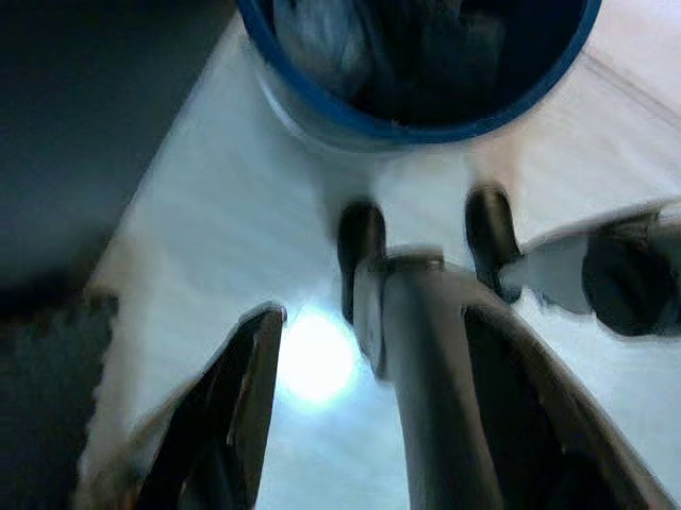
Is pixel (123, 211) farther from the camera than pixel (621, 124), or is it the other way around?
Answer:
pixel (621, 124)
